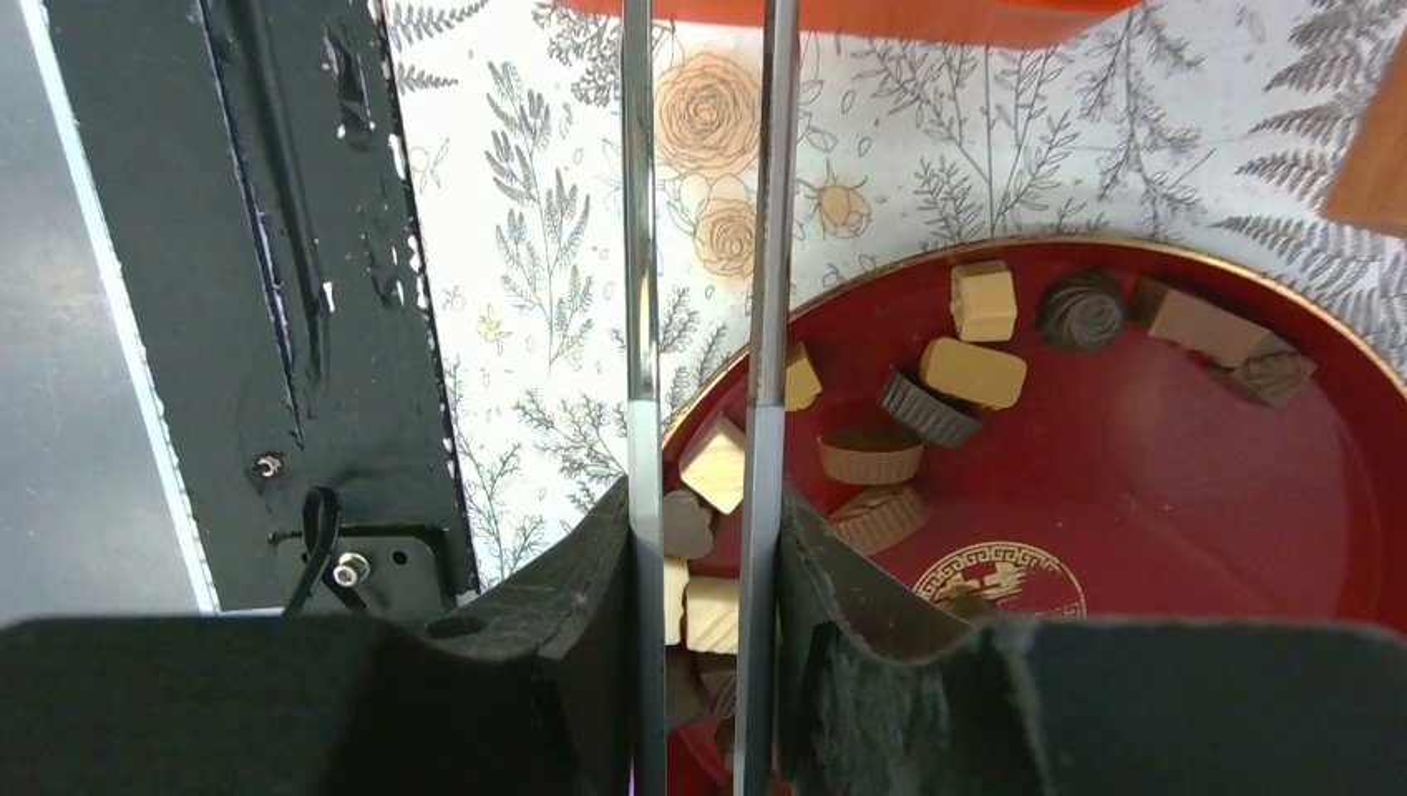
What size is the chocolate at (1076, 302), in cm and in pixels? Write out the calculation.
Physical size: about 2.6 cm
Edge pixels: (1068, 274), (1091, 350)
Size in pixels = sqrt((1091 - 1068)^2 + (350 - 274)^2) = 79 px
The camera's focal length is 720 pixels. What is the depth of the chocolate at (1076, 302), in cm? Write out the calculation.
Distance = focal length * physical size / size in pixels = 720 * 2.6 / 79 = 23.7 cm
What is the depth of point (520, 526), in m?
0.293
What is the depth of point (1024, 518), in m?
0.269
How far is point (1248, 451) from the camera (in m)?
0.255
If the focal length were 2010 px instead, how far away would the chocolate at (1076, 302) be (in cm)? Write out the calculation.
Distance = focal length * physical size / size in pixels = 2010 * 2.6 / 79 = 66.2 cm
